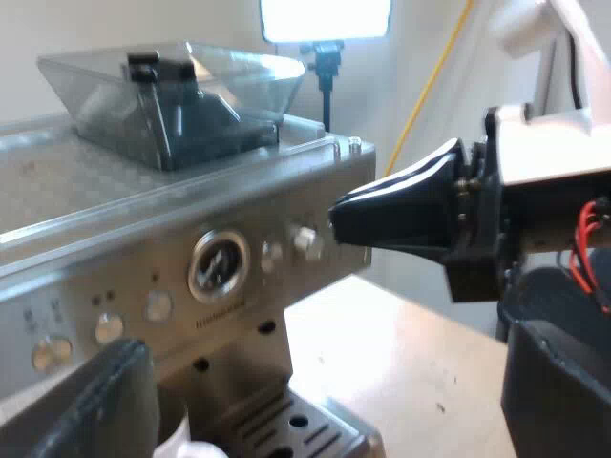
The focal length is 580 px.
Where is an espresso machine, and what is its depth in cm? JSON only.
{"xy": [164, 221], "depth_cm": 31.4}
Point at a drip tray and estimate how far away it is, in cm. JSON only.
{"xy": [284, 426], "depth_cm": 54.4}
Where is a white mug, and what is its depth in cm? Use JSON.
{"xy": [175, 434], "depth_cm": 40.7}
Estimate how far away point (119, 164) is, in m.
0.394
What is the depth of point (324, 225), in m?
0.410
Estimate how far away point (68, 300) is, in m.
0.285
